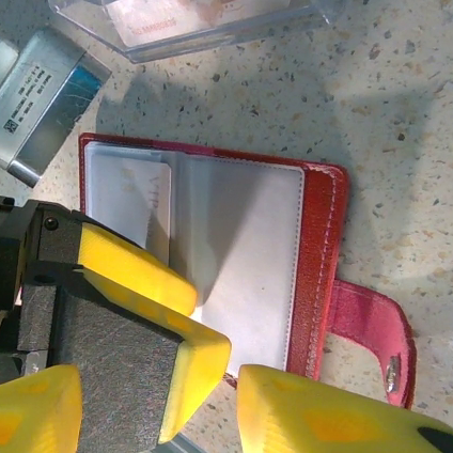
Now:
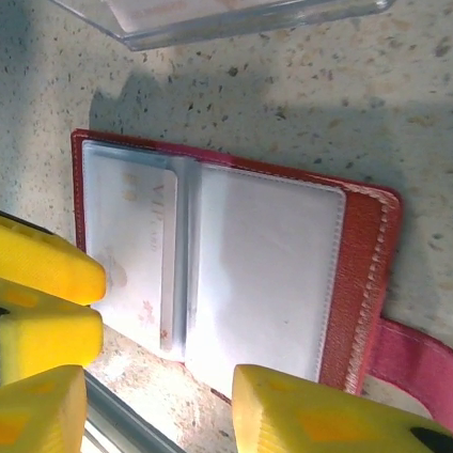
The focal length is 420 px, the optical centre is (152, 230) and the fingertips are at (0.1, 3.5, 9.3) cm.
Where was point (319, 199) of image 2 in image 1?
[284, 177]
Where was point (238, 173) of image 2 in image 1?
[220, 161]
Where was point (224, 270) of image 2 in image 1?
[211, 249]
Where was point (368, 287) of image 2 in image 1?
[324, 251]
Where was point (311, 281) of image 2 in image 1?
[281, 250]
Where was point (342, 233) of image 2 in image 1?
[303, 205]
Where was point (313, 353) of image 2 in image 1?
[285, 315]
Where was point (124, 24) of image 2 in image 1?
[126, 40]
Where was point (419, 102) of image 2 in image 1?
[359, 95]
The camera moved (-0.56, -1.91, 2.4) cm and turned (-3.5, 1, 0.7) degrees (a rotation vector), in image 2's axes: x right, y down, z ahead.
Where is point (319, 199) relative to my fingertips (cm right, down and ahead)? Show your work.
Same point in image 1: (284, 177)
Lens distortion: small
With the camera's turn undone = (284, 177) rotated by (3.5, -1, -0.7) degrees = (276, 149)
Parallax in y = 149 - 199 = -50 px
Pixels from centre = 149 - 230 = -81 px
Depth = (focal length * move down - pixels from centre * move ahead) / parallax = (420 * (-1.91) - (-81) * 2.4) / (-50) = (-802.2 - (-194.4)) / (-50) = -607.8 / (-50) = 12.2 cm
Right of the camera = (x - centre x) * depth / focal length = (319 - 152) * 12.2 / 420 = 4.9 cm
Down from the camera = (y - centre y) * depth / focal length = (199 - 230) * 12.2 / 420 = -0.9 cm
From the fingertips = (right, down, depth) - fingertips = (4.9, -0.9, 12.2) - (0.1, 3.5, 9.3) = (4.8, -4.4, 2.9) cm
Between the fingers? no
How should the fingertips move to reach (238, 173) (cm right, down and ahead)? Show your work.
Same point in image 1: (220, 161)
Lens distortion: small
With the camera's turn undone = (220, 161) rotated by (3.5, -1, -0.7) degrees = (212, 134)
Parallax in y = 134 - 173 = -39 px
Pixels from centre = 134 - 230 = -96 px
Depth = (focal length * move down - pixels from centre * move ahead) / parallax = (420 * (-1.91) - (-96) * 2.4) / (-39) = (-802.2 - (-230.4)) / (-39) = -571.8 / (-39) = 14.7 cm
Right of the camera = (x - centre x) * depth / focal length = (238 - 152) * 14.7 / 420 = 3.0 cm
Down from the camera = (y - centre y) * depth / focal length = (173 - 230) * 14.7 / 420 = -2.0 cm
From the fingertips = (right, down, depth) - fingertips = (3.0, -2.0, 14.7) - (0.1, 3.5, 9.3) = (2.9, -5.5, 5.4) cm
Between the fingers? no
